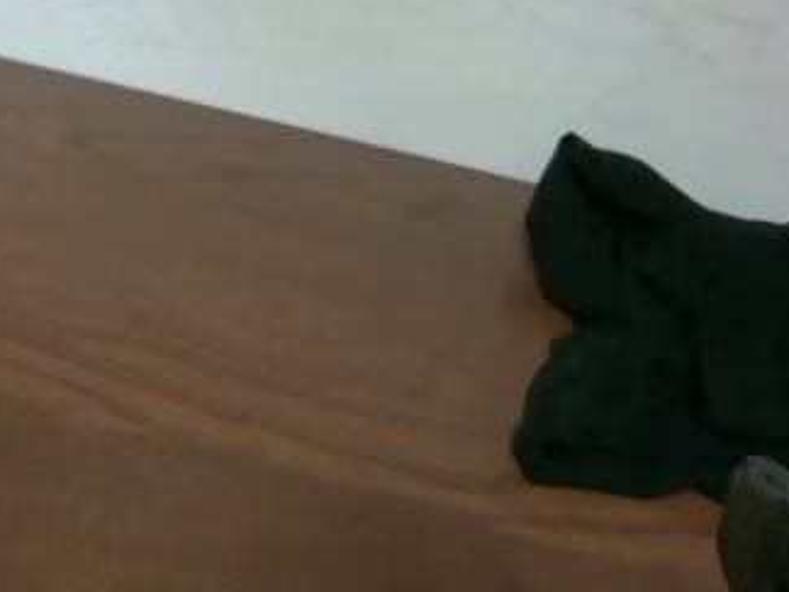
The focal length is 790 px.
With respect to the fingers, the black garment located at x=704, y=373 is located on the right.
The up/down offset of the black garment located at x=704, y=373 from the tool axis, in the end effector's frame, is 15.4 centimetres down.
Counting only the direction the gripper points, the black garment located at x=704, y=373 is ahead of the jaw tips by 25.0 centimetres.
